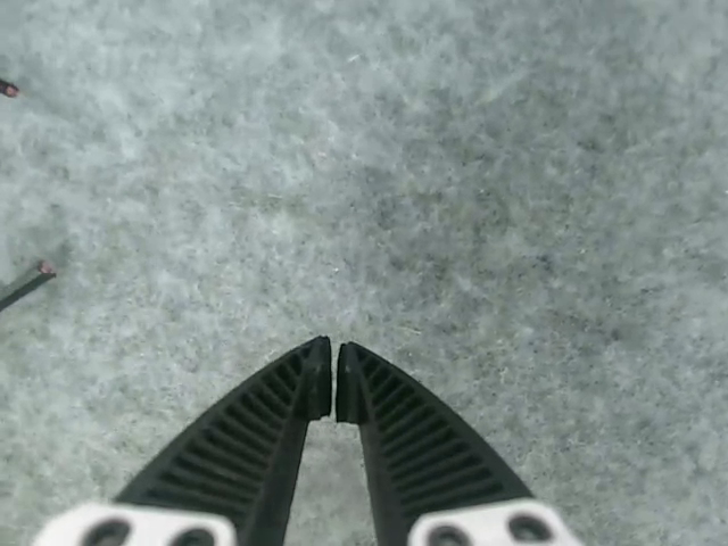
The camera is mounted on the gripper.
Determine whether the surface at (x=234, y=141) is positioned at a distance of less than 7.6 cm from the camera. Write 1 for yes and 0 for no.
0
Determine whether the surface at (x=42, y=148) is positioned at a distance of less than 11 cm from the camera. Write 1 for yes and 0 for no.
0
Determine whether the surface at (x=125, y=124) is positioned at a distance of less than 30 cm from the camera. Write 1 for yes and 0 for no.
1
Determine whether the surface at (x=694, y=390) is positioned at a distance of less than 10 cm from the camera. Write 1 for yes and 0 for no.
0
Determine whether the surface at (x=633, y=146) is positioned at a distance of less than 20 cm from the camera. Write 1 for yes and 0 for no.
1
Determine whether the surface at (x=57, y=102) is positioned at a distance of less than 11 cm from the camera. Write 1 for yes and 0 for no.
0
